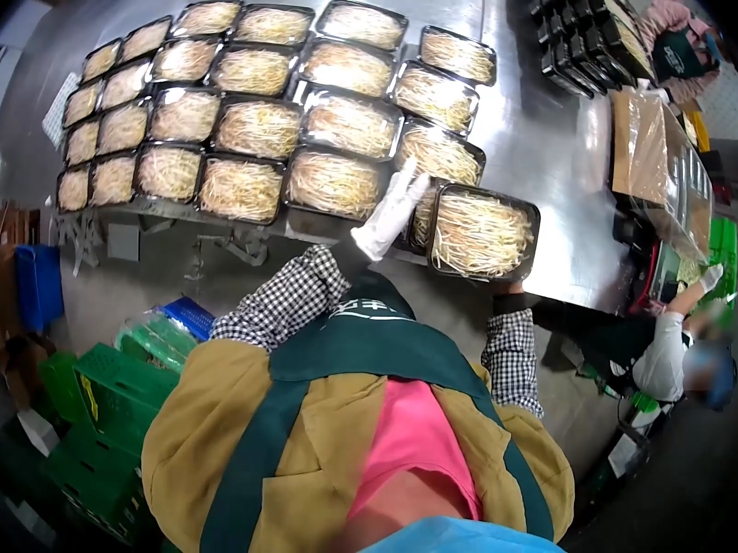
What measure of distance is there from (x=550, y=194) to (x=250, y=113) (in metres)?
0.712

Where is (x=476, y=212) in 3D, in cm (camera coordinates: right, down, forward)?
(14.5, -8.7, 36.1)

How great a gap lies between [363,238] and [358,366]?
0.565 feet

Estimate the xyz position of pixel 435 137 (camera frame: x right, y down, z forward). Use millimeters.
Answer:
(129, -269, 497)

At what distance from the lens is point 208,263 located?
52.50 inches

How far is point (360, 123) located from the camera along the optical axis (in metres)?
0.474

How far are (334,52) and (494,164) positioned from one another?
439 mm

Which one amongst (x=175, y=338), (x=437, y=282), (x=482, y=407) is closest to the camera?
(x=482, y=407)

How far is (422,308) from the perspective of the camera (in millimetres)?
1399

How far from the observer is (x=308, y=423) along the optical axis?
0.160 meters

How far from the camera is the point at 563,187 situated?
0.598 metres

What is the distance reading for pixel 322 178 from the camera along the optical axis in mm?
493

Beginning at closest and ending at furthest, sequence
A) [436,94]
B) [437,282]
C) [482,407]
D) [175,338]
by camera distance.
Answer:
[482,407]
[436,94]
[175,338]
[437,282]

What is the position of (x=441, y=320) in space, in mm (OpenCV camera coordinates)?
(382, 229, 1464)

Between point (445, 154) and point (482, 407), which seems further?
point (445, 154)

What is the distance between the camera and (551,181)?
589mm

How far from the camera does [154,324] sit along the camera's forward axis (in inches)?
37.30

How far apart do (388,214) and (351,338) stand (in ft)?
0.517

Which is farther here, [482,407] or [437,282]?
[437,282]

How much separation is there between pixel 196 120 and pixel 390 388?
58.8cm

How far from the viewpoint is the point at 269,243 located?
1.344m

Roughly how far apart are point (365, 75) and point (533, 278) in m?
0.650
